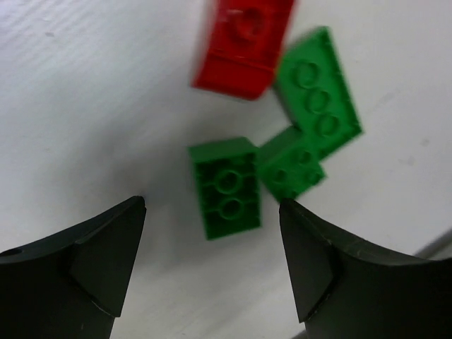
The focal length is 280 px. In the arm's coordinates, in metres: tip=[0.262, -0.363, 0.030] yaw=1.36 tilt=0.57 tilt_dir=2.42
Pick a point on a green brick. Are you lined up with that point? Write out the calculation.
Green brick: pixel (224, 166)
Spot straight below the gripper: (210, 203)
Error right in the picture ≈ 0.005 m
Error up in the picture ≈ 0.024 m
Picture right, in the arm's axes = (cos(yaw), sin(yaw)) = (cos(1.36), sin(1.36)) = (0.209, 0.978)
Picture up, in the arm's axes = (-sin(yaw), cos(yaw)) = (-0.978, 0.209)
Move = error right * picture right + error up * picture up = 0.005 * (0.209, 0.978) + 0.024 * (-0.978, 0.209) = (-0.022, 0.010) m
Goal = tip + move = (0.262, -0.363) + (-0.022, 0.010) = (0.240, -0.353) m
Distance to move = sqrt((-0.022)^2 + 0.010^2) = 0.024 m
Lined up (within 0.02 m)? 0.024 >= 0.02, so no
